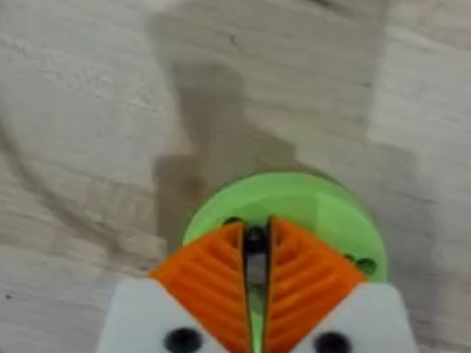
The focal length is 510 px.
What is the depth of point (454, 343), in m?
0.261
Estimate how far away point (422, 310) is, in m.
0.250
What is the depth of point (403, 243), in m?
0.230
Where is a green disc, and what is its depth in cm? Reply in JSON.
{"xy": [298, 197], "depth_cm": 19.9}
